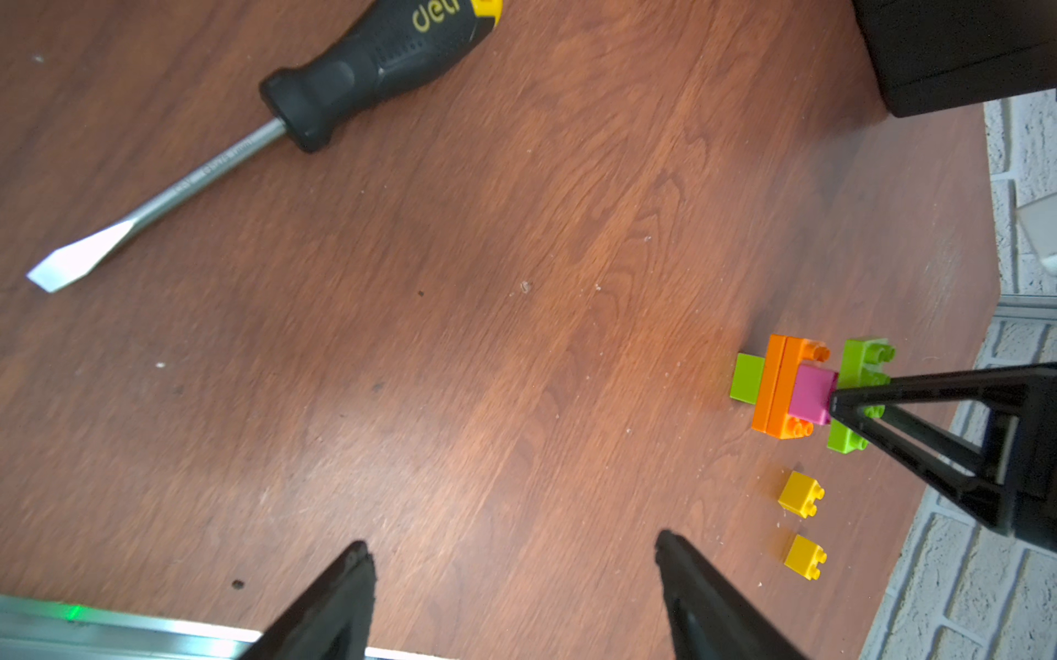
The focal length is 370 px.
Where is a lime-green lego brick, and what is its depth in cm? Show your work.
Pixel: (750, 365)
Opposite edges: (743, 401), (751, 355)
Apparent size = √((751 − 743)² + (401 − 355)²) = 47 px
Actual size ≈ 3.2 cm
Depth = focal length × actual size / apparent size = 370 × 3.2 / 47 = 25.2 cm
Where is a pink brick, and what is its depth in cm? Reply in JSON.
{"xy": [816, 381], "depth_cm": 24.2}
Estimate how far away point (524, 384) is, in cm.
18.9
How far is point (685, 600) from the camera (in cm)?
8.2
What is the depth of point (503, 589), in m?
0.20
